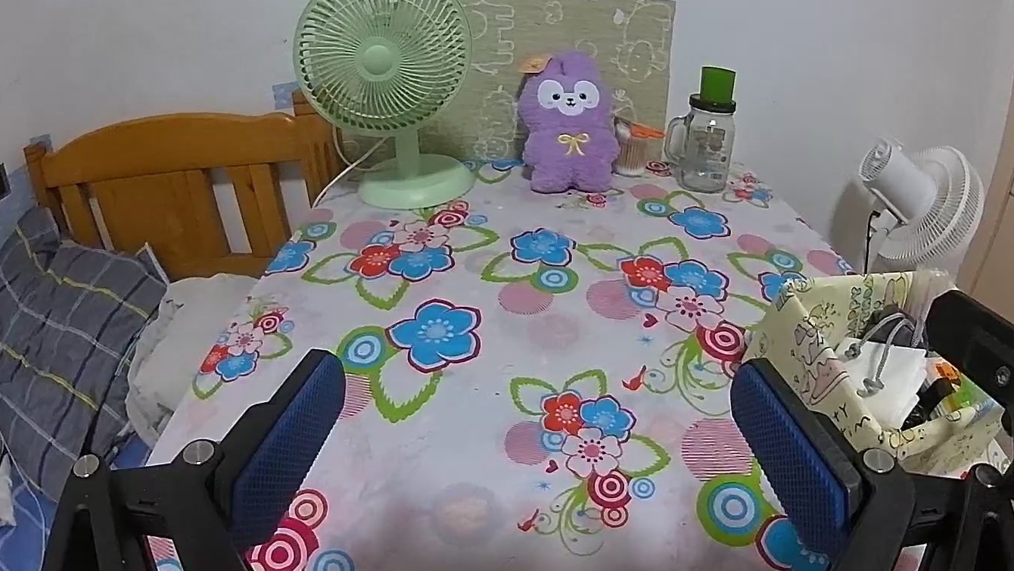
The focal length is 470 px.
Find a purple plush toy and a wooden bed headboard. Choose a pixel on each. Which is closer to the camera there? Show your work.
Purple plush toy: at (567, 127), depth ≈ 64.4 cm
Wooden bed headboard: at (175, 182), depth ≈ 71.4 cm
Compare the depths: 64.4 < 71.4
Closer: purple plush toy
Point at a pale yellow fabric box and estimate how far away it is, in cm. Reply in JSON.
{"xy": [819, 357], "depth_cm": 23.8}
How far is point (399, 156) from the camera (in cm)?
64.5
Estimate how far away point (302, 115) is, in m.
0.68
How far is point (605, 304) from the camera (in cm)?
43.7
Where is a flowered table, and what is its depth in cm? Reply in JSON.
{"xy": [502, 299], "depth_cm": 44.3}
